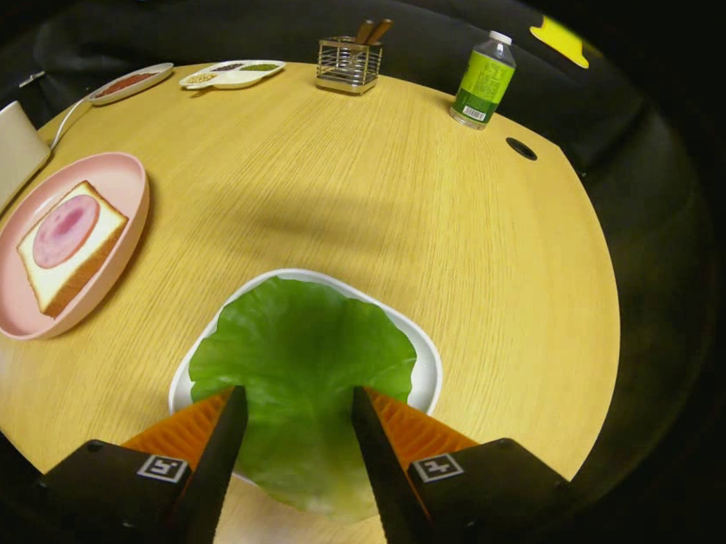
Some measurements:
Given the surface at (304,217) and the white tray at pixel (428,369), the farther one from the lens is the surface at (304,217).
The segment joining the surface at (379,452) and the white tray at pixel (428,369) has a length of 8.7 centimeters.
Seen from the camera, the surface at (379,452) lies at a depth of 9.1 centimeters.
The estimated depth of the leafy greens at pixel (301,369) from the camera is 14.5 centimeters.
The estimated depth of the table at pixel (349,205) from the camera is 22.9 centimeters.
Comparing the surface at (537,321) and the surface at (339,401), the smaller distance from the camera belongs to the surface at (339,401).
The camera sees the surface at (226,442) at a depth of 8.6 centimeters.
